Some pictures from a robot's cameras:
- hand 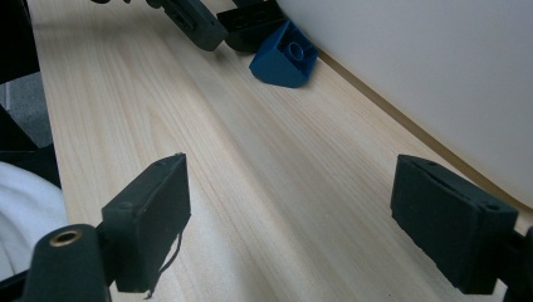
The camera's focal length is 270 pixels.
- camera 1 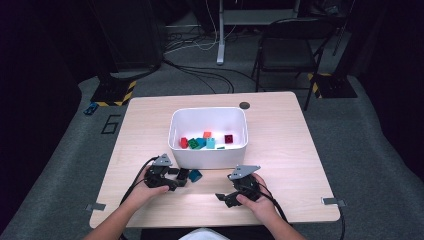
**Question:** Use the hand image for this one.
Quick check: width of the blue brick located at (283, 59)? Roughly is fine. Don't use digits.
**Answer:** four centimetres

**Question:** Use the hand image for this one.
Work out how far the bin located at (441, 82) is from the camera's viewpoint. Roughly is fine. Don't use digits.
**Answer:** twelve centimetres

